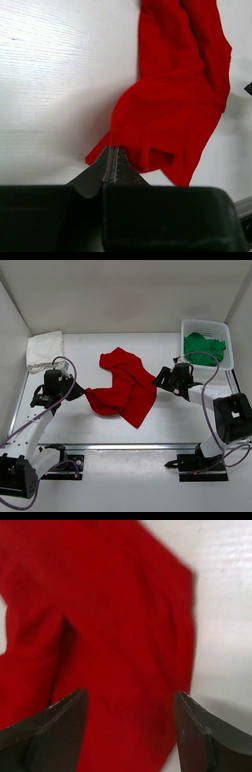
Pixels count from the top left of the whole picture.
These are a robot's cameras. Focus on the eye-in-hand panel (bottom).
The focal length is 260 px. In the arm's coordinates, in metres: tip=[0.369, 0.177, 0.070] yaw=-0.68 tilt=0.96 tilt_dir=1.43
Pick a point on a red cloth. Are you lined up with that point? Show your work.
Red cloth: at (94, 620)
Going straight down, the gripper lands at: (173, 686)
Error right in the image ≈ -0.063 m
Error up in the image ≈ 0.049 m
Image right, in the arm's axes = (cos(yaw), sin(yaw)) = (cos(-0.68), sin(-0.68)) = (0.778, -0.629)
Image up, in the arm's axes = (-sin(yaw), cos(yaw)) = (0.629, 0.778)
Move = error right · image right + error up · image up = -0.063 · (0.778, -0.629) + 0.049 · (0.629, 0.778) = (-0.018, 0.078) m
Target = tip + move = (0.369, 0.177) + (-0.018, 0.078) = (0.351, 0.255) m
Distance to move = √((-0.018)² + 0.078²) = 0.080 m
Lined up (within 0.02 m)? 0.080 ≥ 0.02, so no
